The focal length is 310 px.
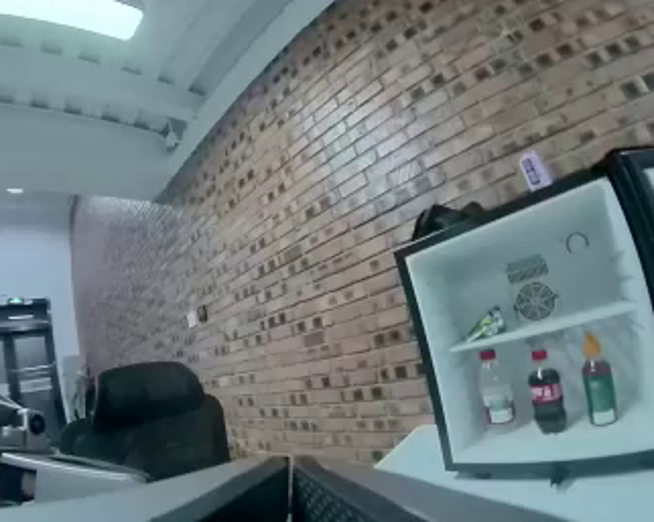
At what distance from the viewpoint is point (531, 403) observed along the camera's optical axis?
585 mm

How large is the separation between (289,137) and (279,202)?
29.1 cm

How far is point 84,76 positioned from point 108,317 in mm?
2811

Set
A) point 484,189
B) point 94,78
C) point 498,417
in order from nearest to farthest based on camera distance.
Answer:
point 498,417
point 484,189
point 94,78

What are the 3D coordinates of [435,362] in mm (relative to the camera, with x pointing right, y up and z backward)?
(211, -189, -553)

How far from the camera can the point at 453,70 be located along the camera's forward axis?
34.52 inches

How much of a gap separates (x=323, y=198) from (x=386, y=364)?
0.654m

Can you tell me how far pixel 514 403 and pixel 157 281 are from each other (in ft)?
7.492

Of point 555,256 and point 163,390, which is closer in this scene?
point 555,256

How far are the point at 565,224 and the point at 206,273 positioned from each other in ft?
5.374

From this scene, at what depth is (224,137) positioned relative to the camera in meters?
1.626

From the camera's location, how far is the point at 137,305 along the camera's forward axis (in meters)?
2.418

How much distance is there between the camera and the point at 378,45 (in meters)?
1.048

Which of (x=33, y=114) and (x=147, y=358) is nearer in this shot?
(x=33, y=114)

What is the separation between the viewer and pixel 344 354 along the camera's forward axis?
1.083m

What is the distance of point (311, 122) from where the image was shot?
1.232m

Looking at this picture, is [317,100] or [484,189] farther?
[317,100]

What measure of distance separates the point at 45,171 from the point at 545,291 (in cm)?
267.5

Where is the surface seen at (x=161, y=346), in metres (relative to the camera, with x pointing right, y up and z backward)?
(-1.255, -0.633, -2.058)

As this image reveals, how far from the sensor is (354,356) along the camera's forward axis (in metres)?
1.056

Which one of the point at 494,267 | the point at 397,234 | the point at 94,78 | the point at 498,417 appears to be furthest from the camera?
the point at 94,78

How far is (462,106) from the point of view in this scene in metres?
0.863

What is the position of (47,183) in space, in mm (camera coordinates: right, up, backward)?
(-1960, 619, -1670)
